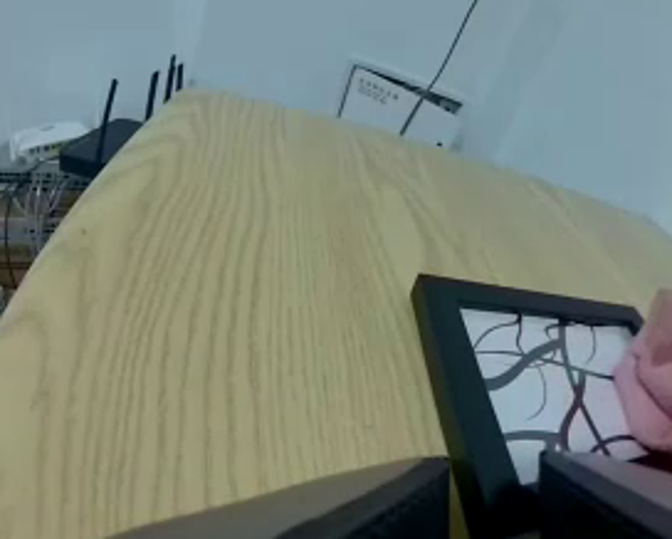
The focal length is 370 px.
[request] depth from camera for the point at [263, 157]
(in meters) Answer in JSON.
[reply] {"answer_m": 0.253}
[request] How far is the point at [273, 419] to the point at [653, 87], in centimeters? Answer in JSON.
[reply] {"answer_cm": 67.9}
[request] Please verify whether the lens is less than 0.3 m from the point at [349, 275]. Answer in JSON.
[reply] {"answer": true}
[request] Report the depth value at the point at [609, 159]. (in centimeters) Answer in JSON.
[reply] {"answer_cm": 50.4}
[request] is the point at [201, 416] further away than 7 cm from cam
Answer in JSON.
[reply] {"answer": true}
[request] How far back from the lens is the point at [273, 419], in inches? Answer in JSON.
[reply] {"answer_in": 4.9}
